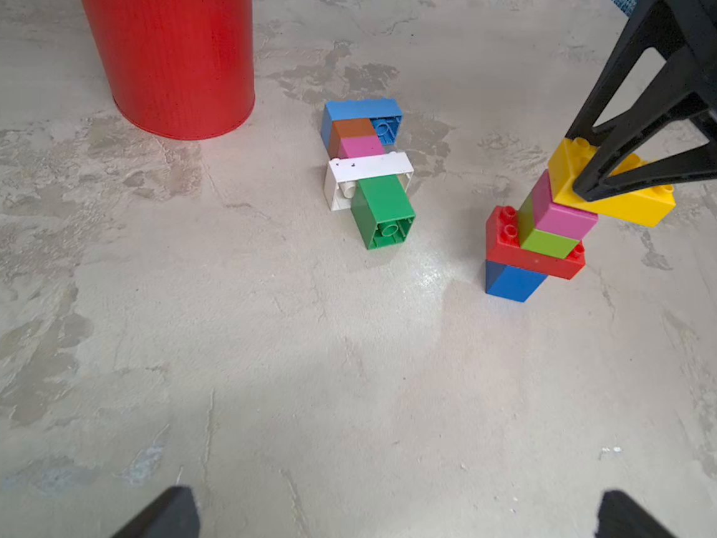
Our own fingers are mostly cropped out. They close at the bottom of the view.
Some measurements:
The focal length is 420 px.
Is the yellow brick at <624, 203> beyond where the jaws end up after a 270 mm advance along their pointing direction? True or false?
False

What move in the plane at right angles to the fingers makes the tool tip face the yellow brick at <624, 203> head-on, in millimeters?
128 mm right and 12 mm up to line up with the yellow brick at <624, 203>.

